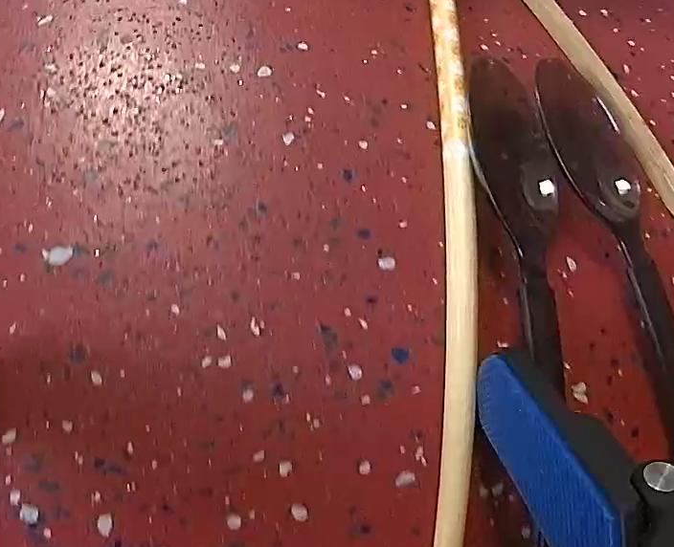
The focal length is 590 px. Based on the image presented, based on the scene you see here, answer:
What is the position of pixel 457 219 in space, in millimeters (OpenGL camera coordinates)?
(29, 12, -139)

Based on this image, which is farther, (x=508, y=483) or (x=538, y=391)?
(x=508, y=483)

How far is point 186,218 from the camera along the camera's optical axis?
0.423ft

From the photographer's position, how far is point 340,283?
0.430 feet

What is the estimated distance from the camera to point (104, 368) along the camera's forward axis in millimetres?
114

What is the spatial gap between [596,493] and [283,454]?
63mm

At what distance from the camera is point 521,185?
139 millimetres

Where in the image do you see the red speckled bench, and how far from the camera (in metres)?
(32, 61), 0.135 metres

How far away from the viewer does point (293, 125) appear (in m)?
0.143

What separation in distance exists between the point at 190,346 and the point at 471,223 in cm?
7.1

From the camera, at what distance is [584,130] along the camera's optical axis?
0.147 metres

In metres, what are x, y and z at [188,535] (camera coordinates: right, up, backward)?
(-0.027, -0.052, -0.106)

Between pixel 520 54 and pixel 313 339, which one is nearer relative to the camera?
pixel 313 339

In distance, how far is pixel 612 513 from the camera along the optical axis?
7.1 cm

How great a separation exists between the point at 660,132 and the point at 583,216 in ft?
0.175

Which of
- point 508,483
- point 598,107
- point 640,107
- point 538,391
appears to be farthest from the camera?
point 640,107

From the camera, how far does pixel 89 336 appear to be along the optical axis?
0.115 metres

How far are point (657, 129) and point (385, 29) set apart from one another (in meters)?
0.097
